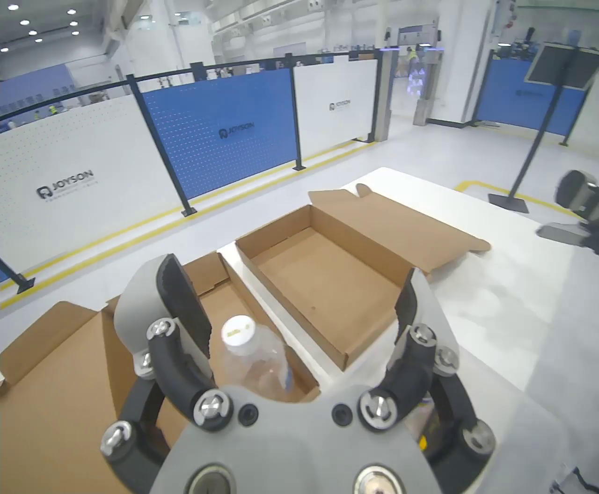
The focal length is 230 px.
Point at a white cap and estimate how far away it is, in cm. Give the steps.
Position in the image: (237, 331)
Opposite edges: (237, 315), (241, 355)
Apparent span = √((241 - 237)² + (355 - 315)²) = 40 px
True span ≈ 3.4 cm
Distance = focal length × true span / apparent span = 230 × 3.4 / 40 = 19.6 cm
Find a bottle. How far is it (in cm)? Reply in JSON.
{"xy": [254, 359], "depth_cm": 19.9}
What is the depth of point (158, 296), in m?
0.09
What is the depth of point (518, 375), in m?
0.30
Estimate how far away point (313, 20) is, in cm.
311.4
